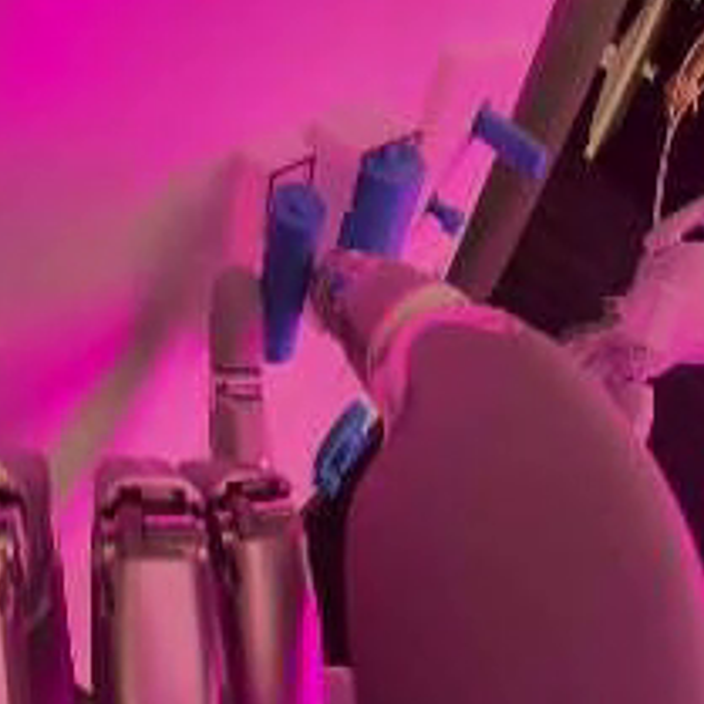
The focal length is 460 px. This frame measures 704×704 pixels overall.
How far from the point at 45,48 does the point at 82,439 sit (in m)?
0.093

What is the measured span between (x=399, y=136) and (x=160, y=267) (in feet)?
0.277

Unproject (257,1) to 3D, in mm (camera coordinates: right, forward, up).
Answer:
(-22, 98, 69)

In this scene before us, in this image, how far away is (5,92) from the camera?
62mm

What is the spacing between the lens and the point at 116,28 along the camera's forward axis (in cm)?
7.4

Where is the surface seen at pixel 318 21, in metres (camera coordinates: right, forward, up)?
(-0.008, 0.118, 0.076)

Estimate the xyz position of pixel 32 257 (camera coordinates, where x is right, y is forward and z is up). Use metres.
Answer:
(-0.068, 0.083, 0.018)

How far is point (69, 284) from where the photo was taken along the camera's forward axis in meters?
0.095

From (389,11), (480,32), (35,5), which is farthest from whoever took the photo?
(480,32)

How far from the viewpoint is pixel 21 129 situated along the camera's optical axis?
0.068 metres

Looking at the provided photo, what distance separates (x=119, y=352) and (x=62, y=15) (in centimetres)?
7.7

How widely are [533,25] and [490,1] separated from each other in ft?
0.290

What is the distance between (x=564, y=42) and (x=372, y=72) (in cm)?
32.3

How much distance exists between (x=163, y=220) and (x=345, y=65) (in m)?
0.072

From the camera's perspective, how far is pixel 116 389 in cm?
12.7

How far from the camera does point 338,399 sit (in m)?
0.329

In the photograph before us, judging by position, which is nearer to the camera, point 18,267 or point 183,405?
point 18,267

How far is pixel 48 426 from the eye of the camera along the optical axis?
10.8cm

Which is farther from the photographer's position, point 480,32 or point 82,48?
point 480,32

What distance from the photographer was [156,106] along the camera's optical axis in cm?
9.2

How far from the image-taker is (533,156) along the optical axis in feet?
0.742

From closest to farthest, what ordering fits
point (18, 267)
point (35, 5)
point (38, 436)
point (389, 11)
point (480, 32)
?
point (35, 5) < point (18, 267) < point (38, 436) < point (389, 11) < point (480, 32)

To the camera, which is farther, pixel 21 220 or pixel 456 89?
pixel 456 89
